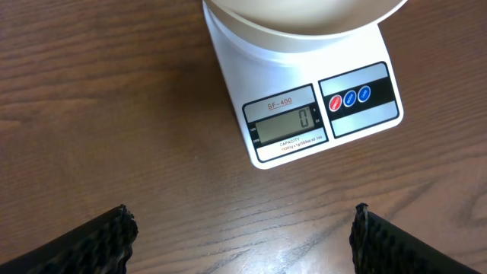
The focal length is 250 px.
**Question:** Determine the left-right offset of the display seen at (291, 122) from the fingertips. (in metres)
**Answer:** 0.042 metres right

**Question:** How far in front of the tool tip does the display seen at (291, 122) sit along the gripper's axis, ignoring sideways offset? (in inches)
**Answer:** 5.3 inches

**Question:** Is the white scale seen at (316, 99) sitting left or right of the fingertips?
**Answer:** right

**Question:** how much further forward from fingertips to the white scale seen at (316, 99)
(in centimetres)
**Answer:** 14.6 centimetres

